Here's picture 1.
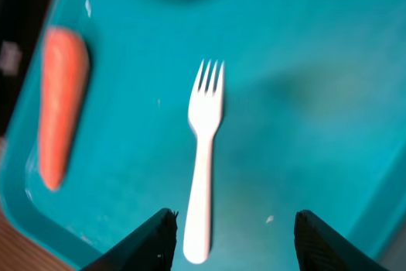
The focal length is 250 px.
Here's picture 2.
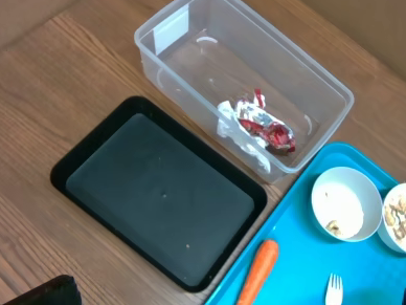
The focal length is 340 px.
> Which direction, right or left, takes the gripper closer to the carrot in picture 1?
left
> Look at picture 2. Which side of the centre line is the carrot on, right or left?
right
